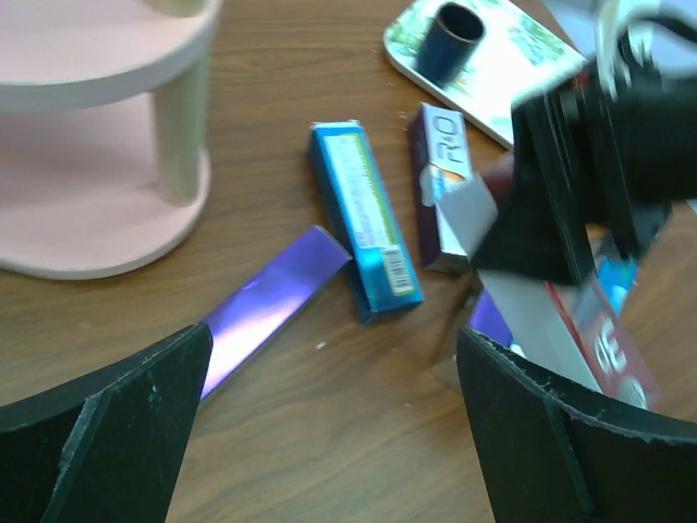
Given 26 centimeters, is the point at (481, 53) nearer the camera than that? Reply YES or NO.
NO
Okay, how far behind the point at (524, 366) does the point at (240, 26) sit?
Around 37.2 centimeters deeper.
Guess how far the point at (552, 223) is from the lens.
20.6 centimeters.
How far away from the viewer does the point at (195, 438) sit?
29.4 centimeters or so.
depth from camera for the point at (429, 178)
Close to 43.1 centimeters.
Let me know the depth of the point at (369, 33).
Roughly 55.0 centimeters.
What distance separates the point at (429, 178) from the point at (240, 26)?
~27.8 centimeters
